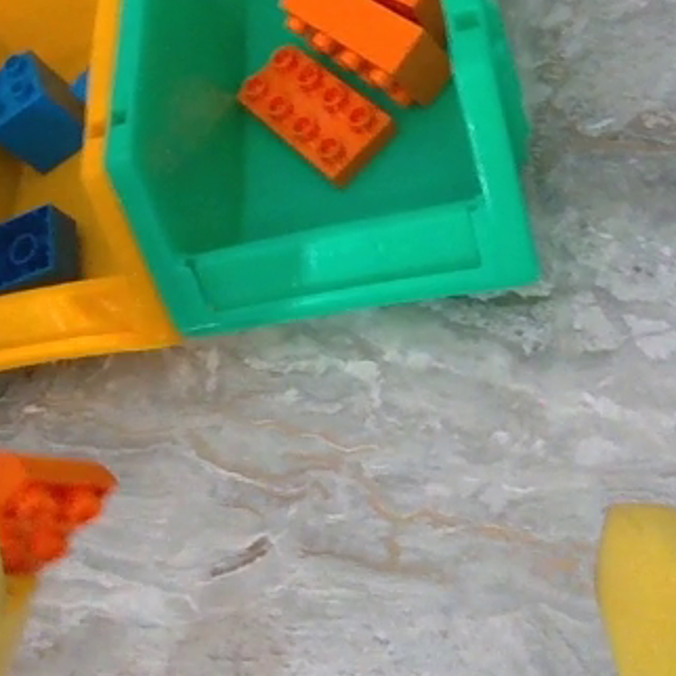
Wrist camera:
Q: From the camera's view, to catch the orange lego seen at [336, 129] before it topples sideways into the blue brick seen at [32, 248], put the support on its right or left side?
A: left
Q: From the camera's perspective, is 'to the left of the blue brick seen at [32, 248]' a wrong description of where the orange lego seen at [336, 129] is?
A: yes
